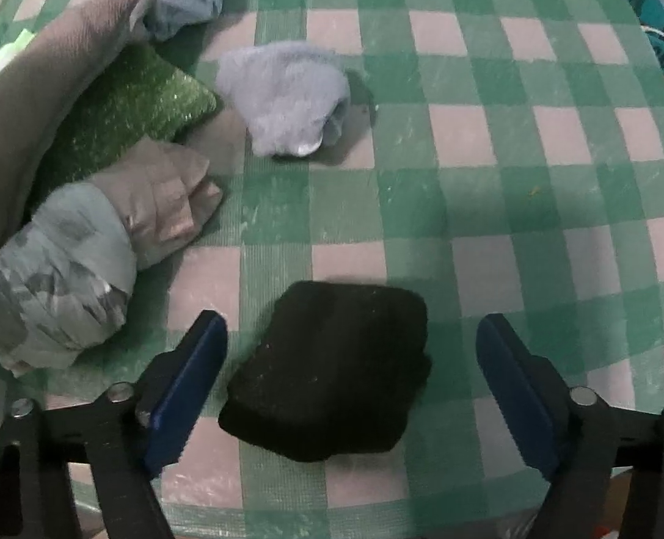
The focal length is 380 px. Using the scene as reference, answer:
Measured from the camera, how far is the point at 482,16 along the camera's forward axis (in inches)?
6.99

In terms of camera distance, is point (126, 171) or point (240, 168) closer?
point (126, 171)

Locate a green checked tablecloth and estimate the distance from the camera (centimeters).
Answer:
(488, 81), 17.1 centimeters

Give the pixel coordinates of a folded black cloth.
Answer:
[333, 364]

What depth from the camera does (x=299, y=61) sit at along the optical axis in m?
0.130

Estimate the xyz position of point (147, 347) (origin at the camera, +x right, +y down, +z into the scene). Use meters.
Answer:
(-0.075, 0.034, 0.140)

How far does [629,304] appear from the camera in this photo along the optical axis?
0.147m

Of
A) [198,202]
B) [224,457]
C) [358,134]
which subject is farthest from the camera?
[358,134]

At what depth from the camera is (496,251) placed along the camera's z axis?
6.16 inches

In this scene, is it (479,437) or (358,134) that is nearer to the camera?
(479,437)

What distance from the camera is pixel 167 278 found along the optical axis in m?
0.149

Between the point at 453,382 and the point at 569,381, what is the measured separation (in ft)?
0.189

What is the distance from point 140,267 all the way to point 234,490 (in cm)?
9.4

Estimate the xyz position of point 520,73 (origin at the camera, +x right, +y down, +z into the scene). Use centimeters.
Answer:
(10.6, -10.7, 17.1)

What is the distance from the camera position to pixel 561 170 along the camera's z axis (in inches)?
6.36

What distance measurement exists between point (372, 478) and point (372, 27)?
8.62 inches

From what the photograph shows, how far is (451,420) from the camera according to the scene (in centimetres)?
13.8

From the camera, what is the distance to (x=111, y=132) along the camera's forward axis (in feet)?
0.496

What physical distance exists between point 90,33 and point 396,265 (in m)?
0.168
